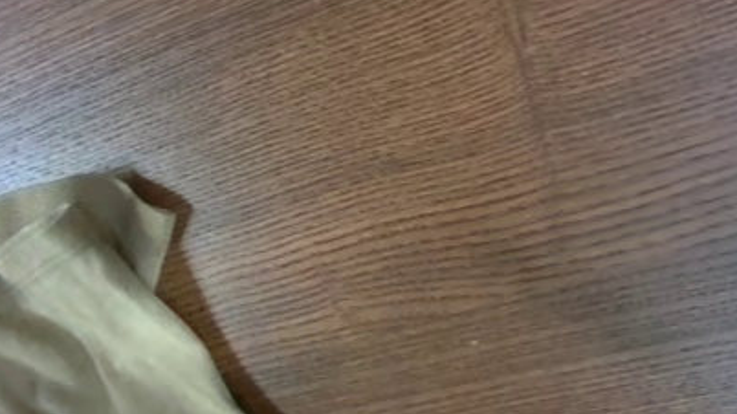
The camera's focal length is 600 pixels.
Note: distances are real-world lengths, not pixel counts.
- The spot at [406, 8] to the spot at [682, 204], how far?
- ~0.100m
- From where this photo was taken, how far away is the spot at [134, 358]?
- ~0.196m
- Please tell me the depth of the spot at [406, 8] as seen from the camera.
- ~0.185m
- depth from camera for the spot at [336, 136]
- ~0.192m
- Check whether the distance from the camera to the spot at [682, 204] is below 0.4m.
- yep
